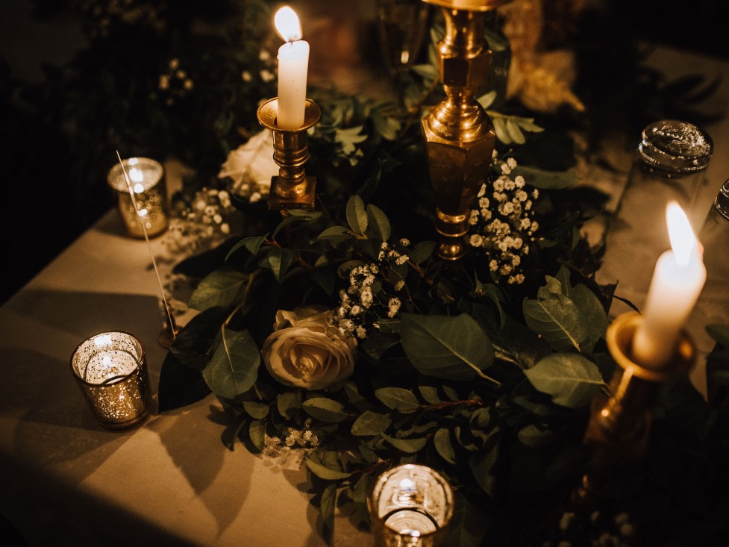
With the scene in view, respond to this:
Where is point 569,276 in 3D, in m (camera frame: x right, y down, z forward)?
(0.27, 0.00, 0.78)

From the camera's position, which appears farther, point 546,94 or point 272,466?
point 546,94

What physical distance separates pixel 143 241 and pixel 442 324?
70cm

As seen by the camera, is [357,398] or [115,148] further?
[115,148]

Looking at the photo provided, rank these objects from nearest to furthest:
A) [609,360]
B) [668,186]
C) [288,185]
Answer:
[609,360], [288,185], [668,186]

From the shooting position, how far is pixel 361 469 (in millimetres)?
757

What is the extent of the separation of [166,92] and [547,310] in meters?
0.93

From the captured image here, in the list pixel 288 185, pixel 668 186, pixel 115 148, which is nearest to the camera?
pixel 288 185

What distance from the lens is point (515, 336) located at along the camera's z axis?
2.40 ft

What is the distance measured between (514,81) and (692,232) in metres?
0.91

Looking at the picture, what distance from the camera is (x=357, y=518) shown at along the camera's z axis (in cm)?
73

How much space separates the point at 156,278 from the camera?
1.05 meters

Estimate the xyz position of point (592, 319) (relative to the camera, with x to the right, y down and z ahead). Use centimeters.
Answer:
(28, 6, 72)

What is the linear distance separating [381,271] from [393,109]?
1.30 ft

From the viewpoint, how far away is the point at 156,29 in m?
1.52

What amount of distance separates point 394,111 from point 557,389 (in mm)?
598

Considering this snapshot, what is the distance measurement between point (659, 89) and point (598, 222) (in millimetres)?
526

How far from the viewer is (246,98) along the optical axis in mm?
1220

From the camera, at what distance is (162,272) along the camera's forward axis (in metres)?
1.06

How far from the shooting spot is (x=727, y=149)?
1285mm

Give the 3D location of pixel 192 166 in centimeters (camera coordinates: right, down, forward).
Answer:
(-36, -23, 128)

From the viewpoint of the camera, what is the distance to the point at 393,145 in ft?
3.19
